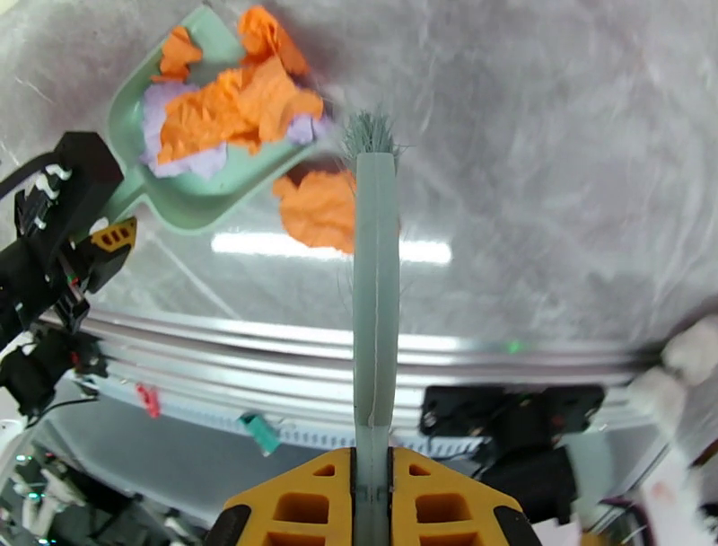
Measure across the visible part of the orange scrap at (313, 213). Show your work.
Physical span ≈ 5.5 cm
Edge pixels: (312, 247), (315, 171)
Apparent span = sqrt((315 - 312)^2 + (247 - 171)^2) = 76 px
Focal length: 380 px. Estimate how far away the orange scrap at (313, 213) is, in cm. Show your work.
Depth = focal length * physical span / apparent span = 380 * 5.5 / 76 = 27.5 cm
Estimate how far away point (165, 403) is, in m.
0.41
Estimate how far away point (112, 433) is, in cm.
49.9
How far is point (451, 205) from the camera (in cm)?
25.8
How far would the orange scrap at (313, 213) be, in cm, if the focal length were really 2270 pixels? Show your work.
Depth = focal length * physical span / apparent span = 2270 * 5.5 / 76 = 164.3 cm
